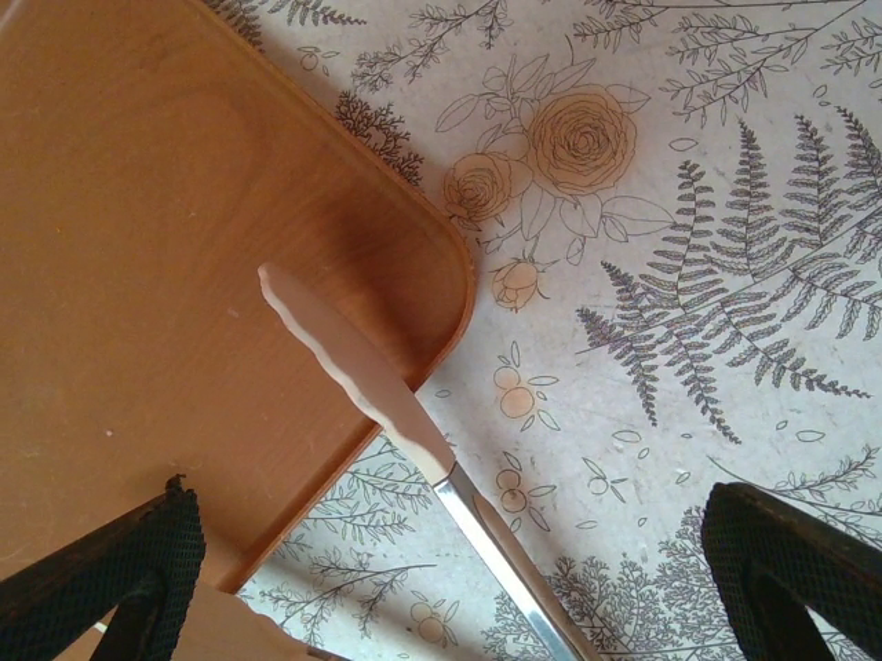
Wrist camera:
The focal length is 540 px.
For the TCP to aim directly at the brown board at (170, 165), the required in-plane correction is 120 millimetres to the left and 34 millimetres up.
The along-axis distance from the fingertips to the brown board at (170, 165) works out to 166 millimetres.
